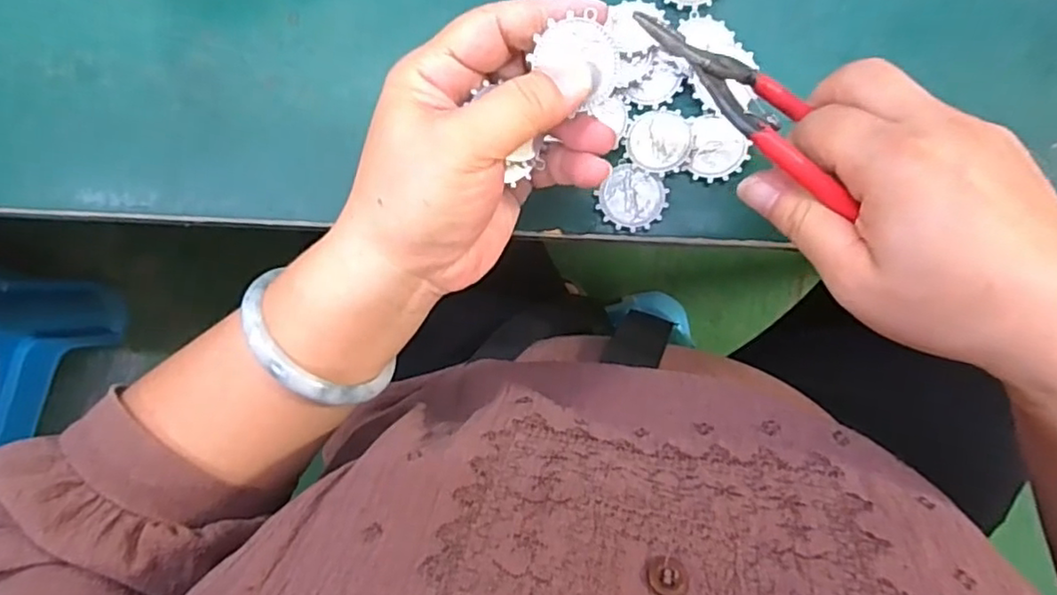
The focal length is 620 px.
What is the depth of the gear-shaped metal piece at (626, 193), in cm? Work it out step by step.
Edges: (594, 192), (668, 192)
True span ~ 3.6 cm
Apparent span = 668 - 594 = 74 px
Depth = focal length * true span / apparent span = 620 * 3.6 / 74 = 30.2 cm
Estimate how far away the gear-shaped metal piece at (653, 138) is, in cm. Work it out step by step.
Edges: (624, 142), (691, 142)
True span ~ 3.2 cm
Apparent span = 691 - 624 = 67 px
Depth = focal length * true span / apparent span = 620 * 3.2 / 67 = 29.6 cm
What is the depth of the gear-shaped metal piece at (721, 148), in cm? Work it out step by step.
Edges: (711, 114), (711, 183)
True span ~ 3.2 cm
Apparent span = 183 - 114 = 69 px
Depth = focal length * true span / apparent span = 620 * 3.2 / 69 = 28.8 cm
